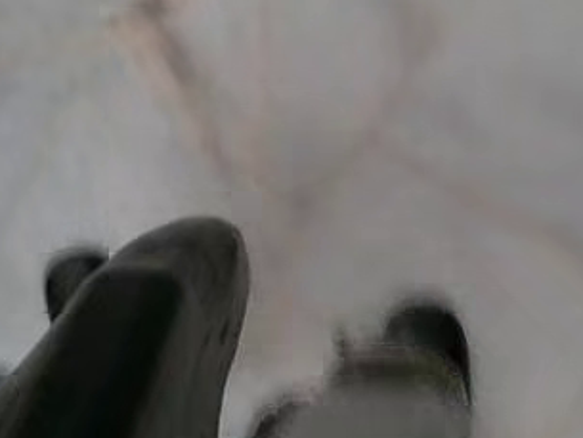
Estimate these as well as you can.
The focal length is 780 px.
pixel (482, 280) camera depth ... 60.9 centimeters
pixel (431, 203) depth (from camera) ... 61.7 centimeters
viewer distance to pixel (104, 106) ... 67.6 centimeters
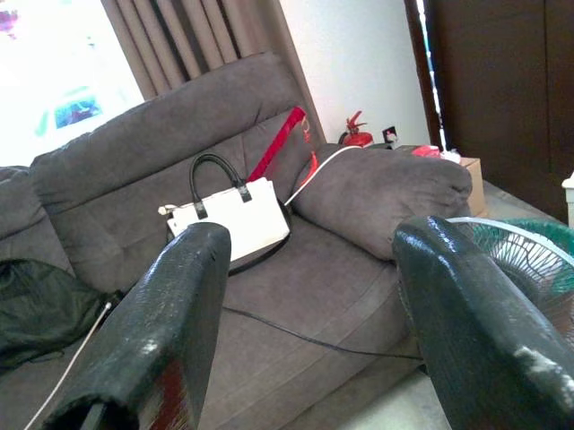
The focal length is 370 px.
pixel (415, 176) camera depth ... 80.7 centimeters
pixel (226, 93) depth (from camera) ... 115.2 centimeters
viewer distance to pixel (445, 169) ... 79.7 centimeters
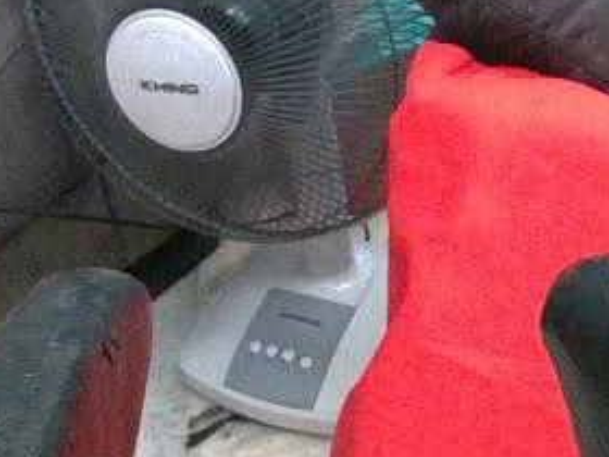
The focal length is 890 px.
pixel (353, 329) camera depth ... 85.8 centimeters
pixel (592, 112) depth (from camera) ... 35.2 centimeters
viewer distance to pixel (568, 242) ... 34.0 centimeters
